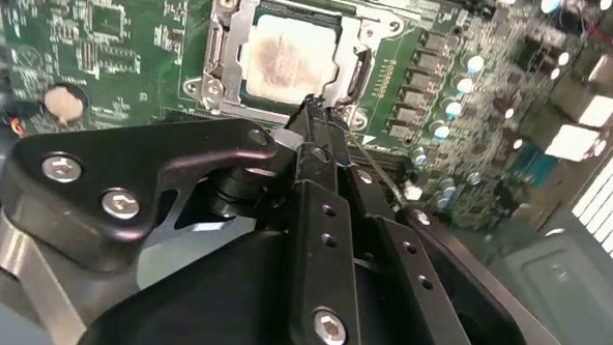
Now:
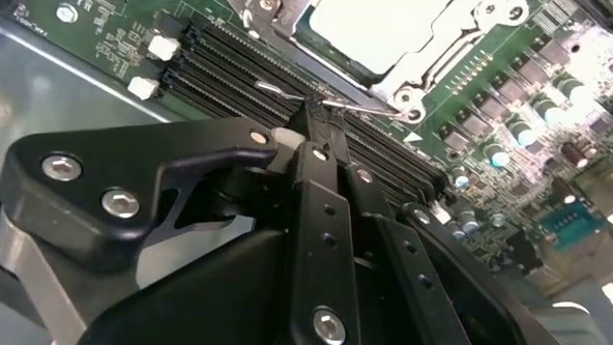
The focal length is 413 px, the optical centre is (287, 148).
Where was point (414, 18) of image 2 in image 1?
[318, 60]
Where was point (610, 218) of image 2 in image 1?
[547, 150]
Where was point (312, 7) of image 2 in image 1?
[244, 80]
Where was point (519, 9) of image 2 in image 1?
[395, 23]
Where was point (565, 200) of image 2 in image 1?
[514, 145]
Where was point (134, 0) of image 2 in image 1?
[131, 117]
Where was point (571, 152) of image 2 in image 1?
[499, 106]
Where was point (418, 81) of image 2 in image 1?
[348, 98]
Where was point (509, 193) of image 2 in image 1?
[471, 154]
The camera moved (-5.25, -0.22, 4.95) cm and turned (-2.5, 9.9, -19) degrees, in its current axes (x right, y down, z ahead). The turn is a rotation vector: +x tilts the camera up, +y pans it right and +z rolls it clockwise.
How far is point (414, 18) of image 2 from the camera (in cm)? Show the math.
Same point in image 1: (318, 60)
Lens distortion: small
With the camera's turn undone = (318, 60) rotated by (2.5, -9.9, 19) degrees = (278, 45)
Disparity in x = 278 - 414 = -136 px
Pixels from centre = 278 - 287 = -9 px
Depth = (focal length × move right - pixels from centre × move ahead) / disparity = (413 × (-5.25) - (-9) × 4.95) / (-136) = (-2168.25 - (-44.55)) / (-136) = -2123.7 / (-136) = 15.6 cm
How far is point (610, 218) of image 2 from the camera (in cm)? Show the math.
Same point in image 1: (547, 150)
Lens distortion: small
With the camera's turn undone = (547, 150) rotated by (2.5, -9.9, 19) degrees = (446, 199)
Disparity in x = 446 - 610 = -164 px
Pixels from centre = 446 - 287 = 159 px
Depth = (focal length × move right - pixels from centre × move ahead) / disparity = (413 × (-5.25) - 159 × 4.95) / (-164) = (-2168.25 - 787.05) / (-164) = -2955.3 / (-164) = 18.0 cm
